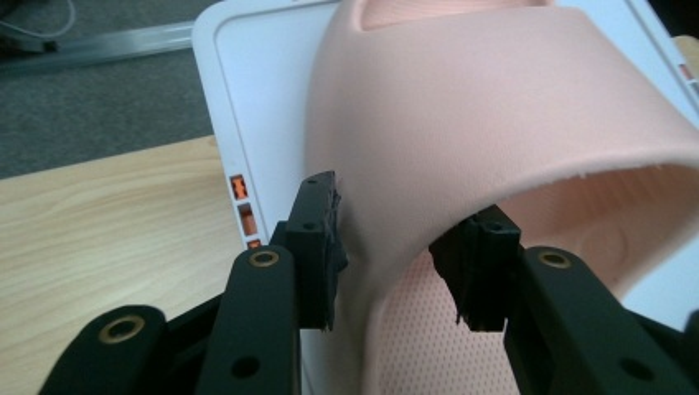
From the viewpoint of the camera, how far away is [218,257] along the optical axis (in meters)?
0.295

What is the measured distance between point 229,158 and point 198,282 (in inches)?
7.25

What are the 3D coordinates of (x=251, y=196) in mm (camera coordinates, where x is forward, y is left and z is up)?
(138, 38, 0)

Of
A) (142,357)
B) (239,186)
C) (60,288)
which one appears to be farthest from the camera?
(60,288)

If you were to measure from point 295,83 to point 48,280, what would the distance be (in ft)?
0.865

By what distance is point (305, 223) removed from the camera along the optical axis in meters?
0.079

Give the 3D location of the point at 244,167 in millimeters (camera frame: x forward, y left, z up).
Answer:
(141, 41, 12)

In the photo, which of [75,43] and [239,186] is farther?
[75,43]

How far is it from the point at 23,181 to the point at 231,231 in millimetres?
172

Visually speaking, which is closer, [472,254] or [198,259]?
[472,254]

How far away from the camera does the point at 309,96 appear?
15.7cm

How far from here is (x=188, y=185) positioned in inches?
12.11

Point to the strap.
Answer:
(495, 124)

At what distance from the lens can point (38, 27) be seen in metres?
1.024

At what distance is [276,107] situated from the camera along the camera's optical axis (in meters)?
0.153

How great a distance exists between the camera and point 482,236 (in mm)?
77

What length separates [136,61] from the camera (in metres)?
1.038
